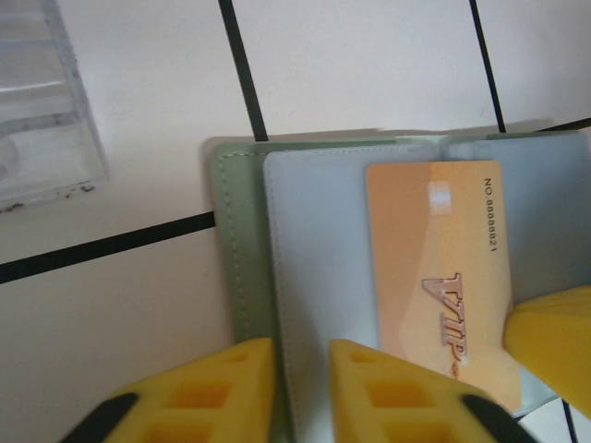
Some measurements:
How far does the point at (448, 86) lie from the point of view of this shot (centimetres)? around 13.1 cm
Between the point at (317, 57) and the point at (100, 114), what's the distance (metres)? around 0.063 m
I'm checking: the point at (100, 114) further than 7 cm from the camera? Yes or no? yes
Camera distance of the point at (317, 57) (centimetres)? around 10.9 cm
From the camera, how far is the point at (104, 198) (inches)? around 3.3 in
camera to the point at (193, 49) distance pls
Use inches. around 3.7 in
